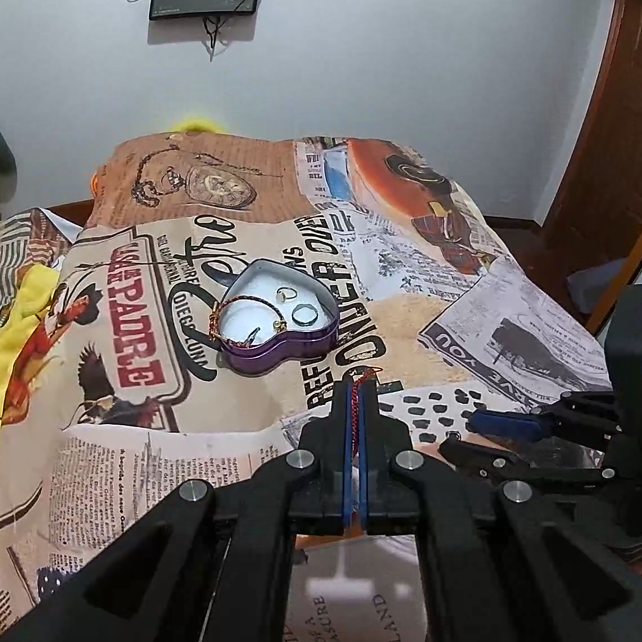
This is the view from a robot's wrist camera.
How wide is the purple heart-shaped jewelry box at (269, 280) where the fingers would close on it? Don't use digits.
Ten centimetres.

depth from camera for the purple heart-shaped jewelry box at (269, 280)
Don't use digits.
Thirty-one centimetres.

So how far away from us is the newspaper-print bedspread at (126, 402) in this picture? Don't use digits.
Twenty-one centimetres.

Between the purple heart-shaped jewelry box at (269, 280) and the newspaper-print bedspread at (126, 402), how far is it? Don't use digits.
Seventeen centimetres.

